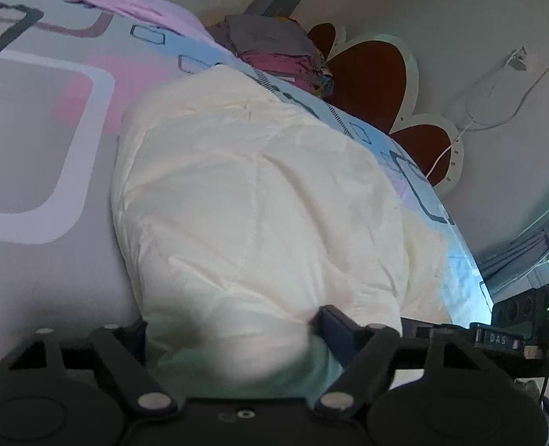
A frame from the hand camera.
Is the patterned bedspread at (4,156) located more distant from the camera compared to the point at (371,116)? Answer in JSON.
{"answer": false}
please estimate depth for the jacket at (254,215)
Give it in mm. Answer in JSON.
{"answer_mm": 156}
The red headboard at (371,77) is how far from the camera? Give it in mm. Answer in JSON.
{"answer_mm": 1448}
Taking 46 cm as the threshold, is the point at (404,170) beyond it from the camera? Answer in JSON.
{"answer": true}
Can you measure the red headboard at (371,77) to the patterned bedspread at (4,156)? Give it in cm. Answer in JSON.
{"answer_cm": 163.0}
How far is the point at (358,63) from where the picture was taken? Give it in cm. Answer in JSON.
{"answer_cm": 151.0}
